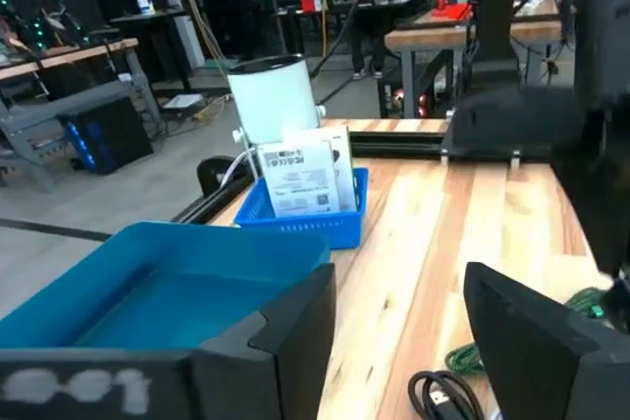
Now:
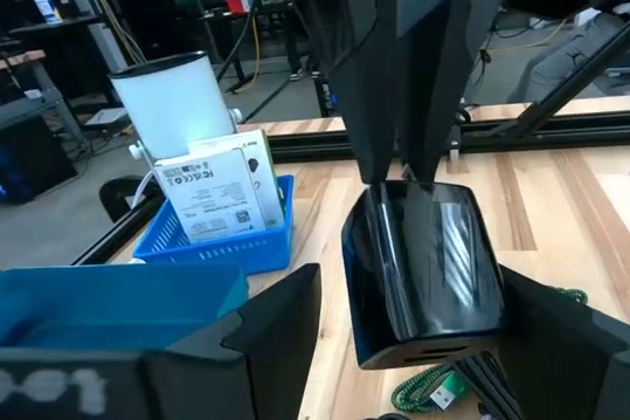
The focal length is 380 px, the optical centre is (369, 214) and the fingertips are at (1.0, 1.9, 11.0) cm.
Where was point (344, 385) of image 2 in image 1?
[403, 345]
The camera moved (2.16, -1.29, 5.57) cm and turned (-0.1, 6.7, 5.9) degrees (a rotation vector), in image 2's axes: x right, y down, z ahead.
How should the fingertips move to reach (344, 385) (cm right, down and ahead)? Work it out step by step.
Same point in image 1: (403, 345)
Lens distortion: small
With the camera's turn undone = (403, 345) rotated by (0.1, -6.7, -5.9) degrees = (372, 342)
Shift in y = 342 - 385 = -43 px
Pixels from centre = 342 - 214 = 128 px
Depth = (focal length * move down - pixels from centre * move ahead) / shift = (380 * (-1.29) - 128 * 5.57) / (-43) = (-490.2 - 712.96) / (-43) = -1203.16 / (-43) = 28.0 cm
Right of the camera: about -1.9 cm
Down from the camera: about 12.7 cm
From the fingertips = (right, down, depth) - fingertips = (-1.9, 12.7, 28.0) - (1.0, 1.9, 11.0) = (-2.9, 10.8, 17.0) cm
Between the fingers? no
